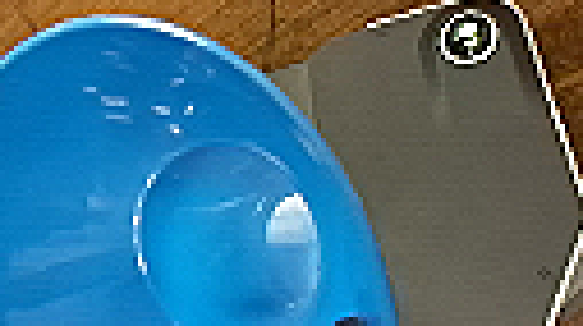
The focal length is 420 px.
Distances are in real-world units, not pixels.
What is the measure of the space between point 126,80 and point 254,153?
0.054 meters

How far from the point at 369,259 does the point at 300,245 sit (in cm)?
6.3

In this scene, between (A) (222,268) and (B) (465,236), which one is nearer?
(A) (222,268)

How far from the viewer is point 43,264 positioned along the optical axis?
0.169 meters

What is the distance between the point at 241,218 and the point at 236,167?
0.023 metres

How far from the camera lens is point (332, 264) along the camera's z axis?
148 millimetres

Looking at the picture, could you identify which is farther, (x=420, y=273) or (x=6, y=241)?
(x=420, y=273)

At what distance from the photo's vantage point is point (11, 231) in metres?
0.163

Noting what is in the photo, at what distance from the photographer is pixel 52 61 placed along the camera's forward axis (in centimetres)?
13.8

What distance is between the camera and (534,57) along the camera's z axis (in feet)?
1.270

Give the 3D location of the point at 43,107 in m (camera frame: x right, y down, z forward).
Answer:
(-0.089, -0.020, 0.151)

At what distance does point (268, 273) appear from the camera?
17.3 cm

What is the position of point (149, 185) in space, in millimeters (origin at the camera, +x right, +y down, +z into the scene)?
(-61, 10, 182)

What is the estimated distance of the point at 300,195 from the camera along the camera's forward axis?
0.160 m

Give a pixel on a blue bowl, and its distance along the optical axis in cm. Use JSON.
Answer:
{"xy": [149, 218], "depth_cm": 18.4}

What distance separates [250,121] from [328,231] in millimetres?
48

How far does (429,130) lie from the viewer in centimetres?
41.8

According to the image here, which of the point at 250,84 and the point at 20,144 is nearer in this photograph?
the point at 250,84
